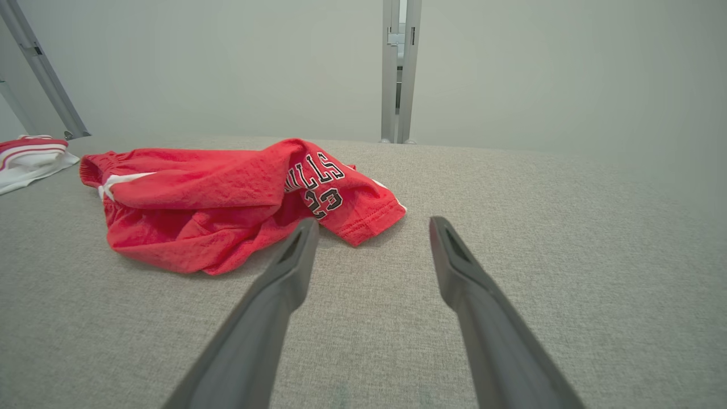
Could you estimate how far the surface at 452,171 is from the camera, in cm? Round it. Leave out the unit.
36
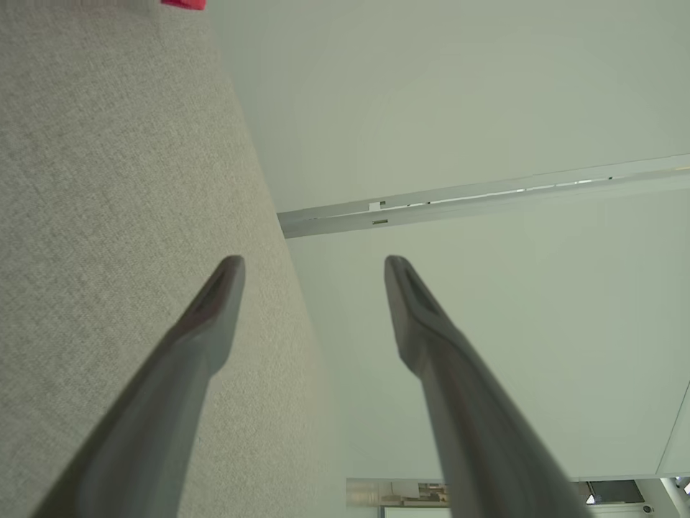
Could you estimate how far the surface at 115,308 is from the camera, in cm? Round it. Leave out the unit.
16
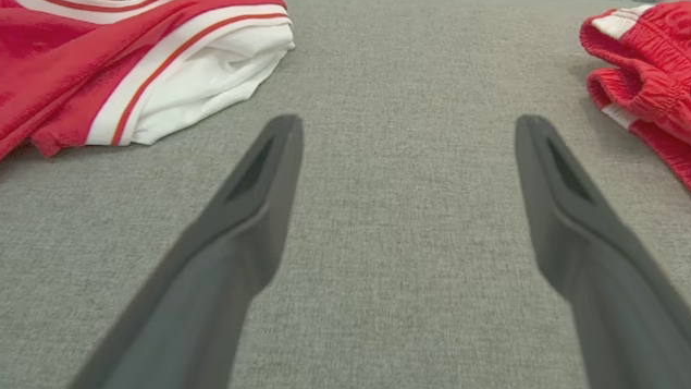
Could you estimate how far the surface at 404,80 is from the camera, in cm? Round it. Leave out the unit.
32
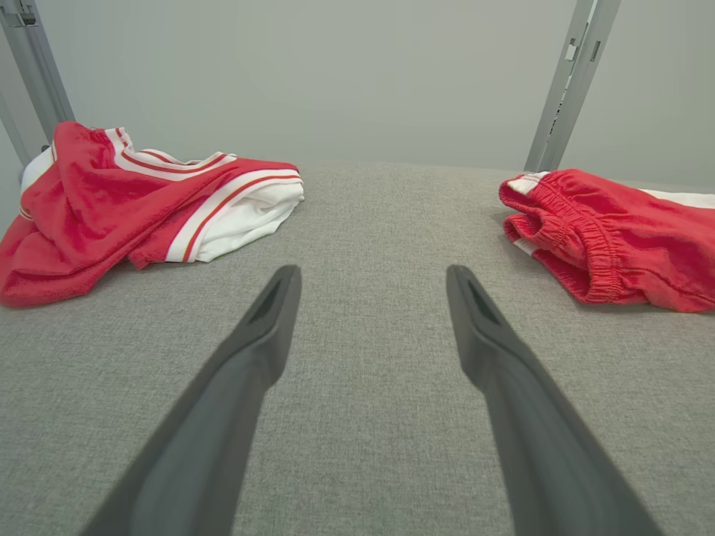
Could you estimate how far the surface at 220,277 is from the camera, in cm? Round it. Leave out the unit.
27
